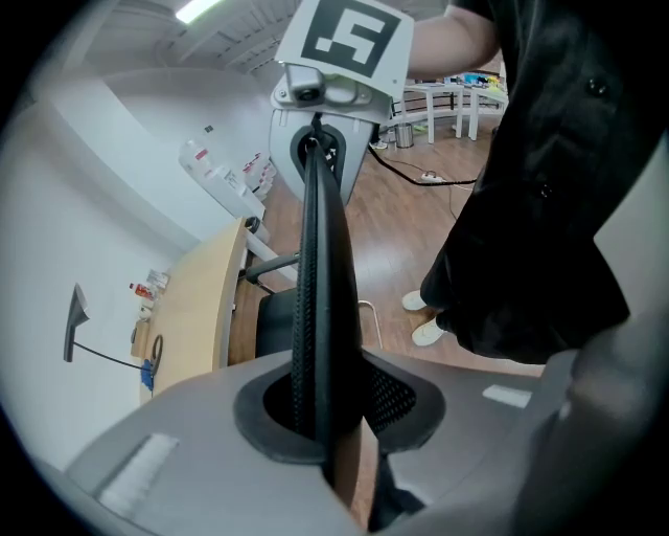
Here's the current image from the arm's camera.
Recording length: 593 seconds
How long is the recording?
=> The recording is 593 seconds long.
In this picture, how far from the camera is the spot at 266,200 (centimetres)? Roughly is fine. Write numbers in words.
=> Two hundred thirty-three centimetres
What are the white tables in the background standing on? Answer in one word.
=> Floor
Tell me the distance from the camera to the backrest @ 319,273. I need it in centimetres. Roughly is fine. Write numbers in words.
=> Seven centimetres
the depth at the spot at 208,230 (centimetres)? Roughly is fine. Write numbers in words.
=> One hundred twenty-one centimetres
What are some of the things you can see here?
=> A desk, a lamp, a chair, a person, white tables
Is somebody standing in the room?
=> Yes, a person is standing on the right side.
